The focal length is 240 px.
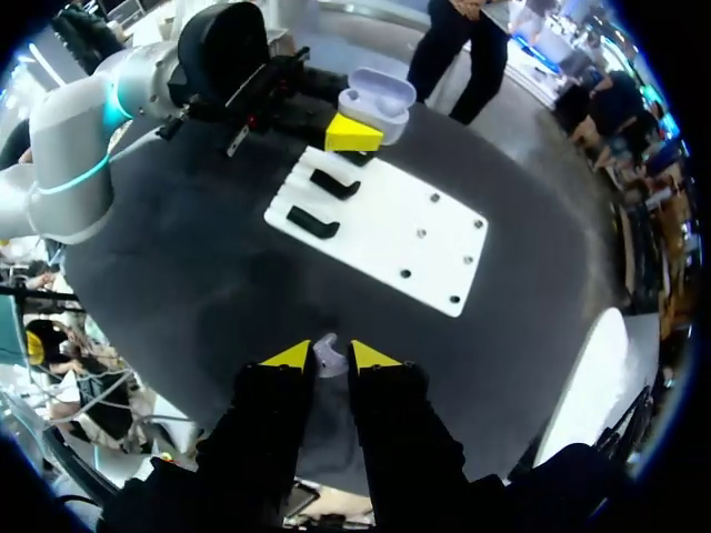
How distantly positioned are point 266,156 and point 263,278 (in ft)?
0.588

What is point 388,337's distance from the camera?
0.281m

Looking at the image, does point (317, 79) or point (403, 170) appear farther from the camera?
point (403, 170)

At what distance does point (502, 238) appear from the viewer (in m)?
0.308

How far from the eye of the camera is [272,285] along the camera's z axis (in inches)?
11.18

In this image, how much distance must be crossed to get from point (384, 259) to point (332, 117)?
19.0cm

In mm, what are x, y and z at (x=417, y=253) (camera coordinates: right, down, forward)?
(97, -8, 294)

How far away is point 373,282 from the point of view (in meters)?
0.290

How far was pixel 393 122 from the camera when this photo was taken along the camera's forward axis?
0.430ft

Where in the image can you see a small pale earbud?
[324, 353]

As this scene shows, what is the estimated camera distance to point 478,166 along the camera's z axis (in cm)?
32.7

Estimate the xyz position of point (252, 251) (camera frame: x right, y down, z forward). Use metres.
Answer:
(-0.115, -0.011, 0.289)

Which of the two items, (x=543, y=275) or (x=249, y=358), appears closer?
(x=249, y=358)

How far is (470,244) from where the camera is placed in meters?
0.298

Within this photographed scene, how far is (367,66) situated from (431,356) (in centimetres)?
172.3

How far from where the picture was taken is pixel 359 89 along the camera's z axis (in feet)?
0.445

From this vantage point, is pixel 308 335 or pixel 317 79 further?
pixel 308 335

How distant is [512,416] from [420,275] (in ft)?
1.064
